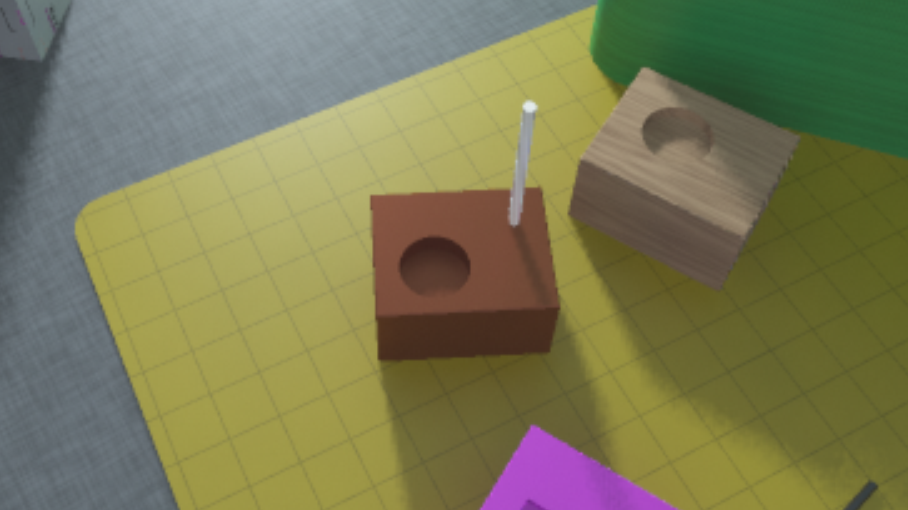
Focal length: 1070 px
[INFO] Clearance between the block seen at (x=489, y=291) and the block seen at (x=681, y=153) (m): 0.02
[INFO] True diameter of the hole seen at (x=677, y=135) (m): 0.03
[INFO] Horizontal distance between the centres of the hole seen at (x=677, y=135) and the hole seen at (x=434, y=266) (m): 0.11
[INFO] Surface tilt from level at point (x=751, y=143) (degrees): 0
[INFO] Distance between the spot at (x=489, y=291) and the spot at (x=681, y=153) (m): 0.10
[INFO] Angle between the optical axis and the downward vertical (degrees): 31
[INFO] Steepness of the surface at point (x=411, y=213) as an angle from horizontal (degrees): 0
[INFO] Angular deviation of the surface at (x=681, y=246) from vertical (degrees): 0
